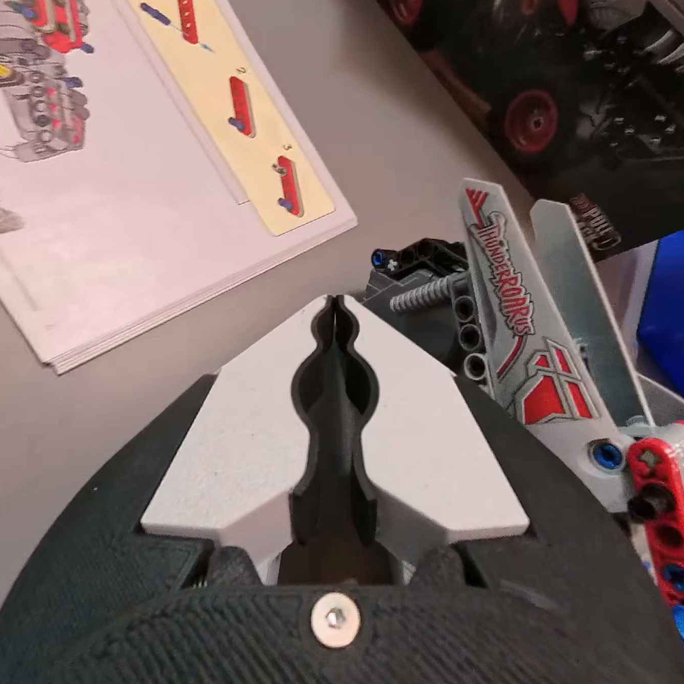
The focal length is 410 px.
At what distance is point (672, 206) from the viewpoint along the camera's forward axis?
8.86 inches

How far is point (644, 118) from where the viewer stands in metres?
0.203

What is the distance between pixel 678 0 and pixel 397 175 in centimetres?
13.1

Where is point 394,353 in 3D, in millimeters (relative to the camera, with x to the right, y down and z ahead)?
(13, 3, 103)

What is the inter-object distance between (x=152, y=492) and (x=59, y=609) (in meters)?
0.019

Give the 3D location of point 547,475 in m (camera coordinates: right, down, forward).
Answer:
(0.036, 0.024, 0.073)

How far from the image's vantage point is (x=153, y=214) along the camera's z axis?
13.7 centimetres

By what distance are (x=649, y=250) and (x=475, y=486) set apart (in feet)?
1.177

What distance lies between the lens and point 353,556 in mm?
146

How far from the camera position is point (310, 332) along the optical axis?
0.110 m

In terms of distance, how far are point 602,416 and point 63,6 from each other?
0.205 m

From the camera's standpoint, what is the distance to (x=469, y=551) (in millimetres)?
62

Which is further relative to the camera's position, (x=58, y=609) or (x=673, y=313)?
(x=673, y=313)

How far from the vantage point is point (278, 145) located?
17.0cm

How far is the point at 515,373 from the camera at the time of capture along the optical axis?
10.5 cm

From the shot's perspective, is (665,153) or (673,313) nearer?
(665,153)
